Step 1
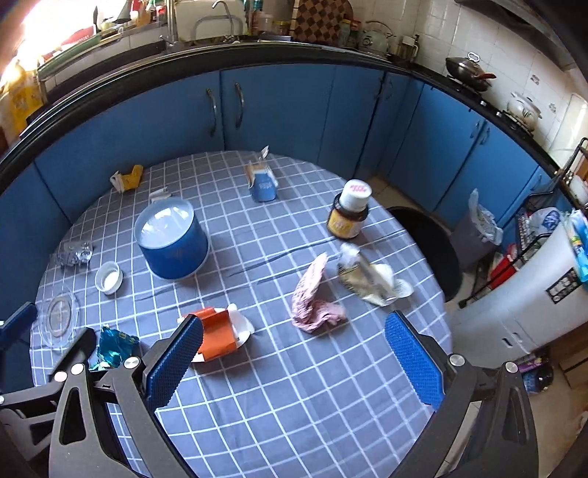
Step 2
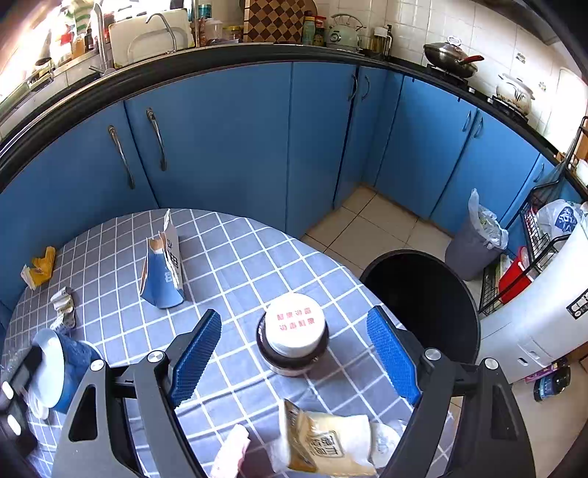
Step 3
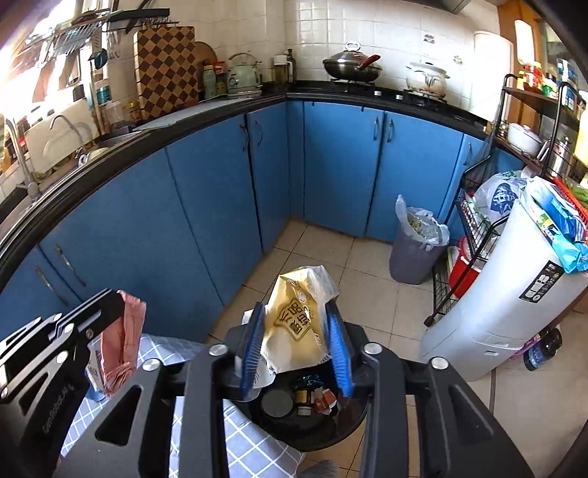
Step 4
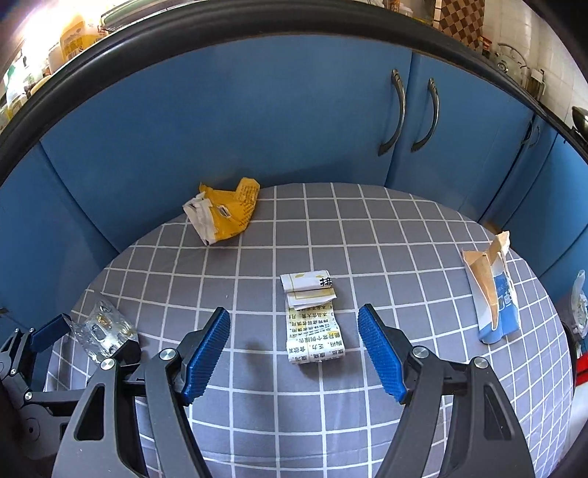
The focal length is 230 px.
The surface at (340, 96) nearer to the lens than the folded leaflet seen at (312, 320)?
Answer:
No
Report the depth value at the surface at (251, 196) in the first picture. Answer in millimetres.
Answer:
307mm
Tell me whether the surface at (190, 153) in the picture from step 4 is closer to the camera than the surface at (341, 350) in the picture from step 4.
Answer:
No
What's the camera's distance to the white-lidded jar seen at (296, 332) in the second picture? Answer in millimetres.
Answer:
103mm
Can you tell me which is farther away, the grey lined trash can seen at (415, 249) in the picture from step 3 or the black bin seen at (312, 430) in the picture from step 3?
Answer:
The grey lined trash can
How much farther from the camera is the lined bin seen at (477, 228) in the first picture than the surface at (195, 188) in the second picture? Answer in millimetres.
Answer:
423mm
